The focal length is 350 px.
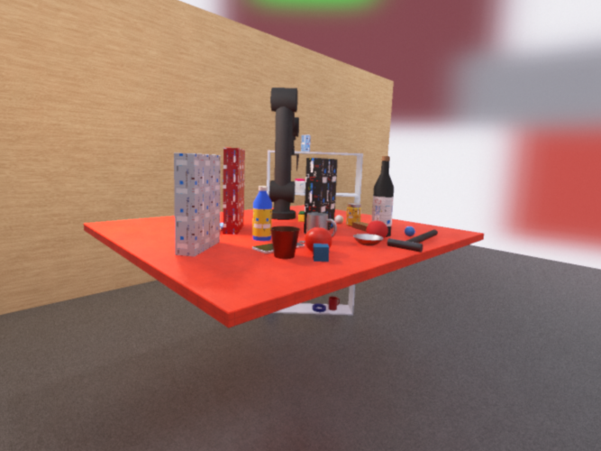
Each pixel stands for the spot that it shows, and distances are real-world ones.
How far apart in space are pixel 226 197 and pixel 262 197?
0.15 meters

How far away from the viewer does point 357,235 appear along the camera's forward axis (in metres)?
1.22

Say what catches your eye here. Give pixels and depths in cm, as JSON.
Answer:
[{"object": "jar", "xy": [353, 213], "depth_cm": 149.9}, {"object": "box", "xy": [320, 188], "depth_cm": 127.6}, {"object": "hammer", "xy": [410, 243], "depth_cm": 112.5}]

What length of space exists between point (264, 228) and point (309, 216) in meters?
0.16

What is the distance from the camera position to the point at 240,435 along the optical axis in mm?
1483

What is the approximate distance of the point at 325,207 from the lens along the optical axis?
135.3 centimetres

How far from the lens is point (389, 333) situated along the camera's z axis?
7.932 ft

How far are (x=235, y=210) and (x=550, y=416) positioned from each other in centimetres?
173.2

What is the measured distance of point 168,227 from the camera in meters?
1.34

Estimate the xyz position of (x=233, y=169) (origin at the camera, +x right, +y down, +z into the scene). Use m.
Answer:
(-0.237, -0.200, 1.219)

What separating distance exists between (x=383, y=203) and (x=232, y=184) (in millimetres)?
556

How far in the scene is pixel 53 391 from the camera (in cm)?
168.2

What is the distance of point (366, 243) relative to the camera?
3.793 feet

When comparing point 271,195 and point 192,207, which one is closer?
point 192,207

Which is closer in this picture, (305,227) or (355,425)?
(305,227)

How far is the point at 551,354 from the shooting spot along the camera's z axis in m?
2.24

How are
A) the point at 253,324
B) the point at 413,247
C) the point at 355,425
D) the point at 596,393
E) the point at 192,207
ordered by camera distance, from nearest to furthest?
the point at 192,207 < the point at 413,247 < the point at 355,425 < the point at 596,393 < the point at 253,324

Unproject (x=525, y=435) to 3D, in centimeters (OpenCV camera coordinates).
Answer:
(96.4, 89.6, 156.7)
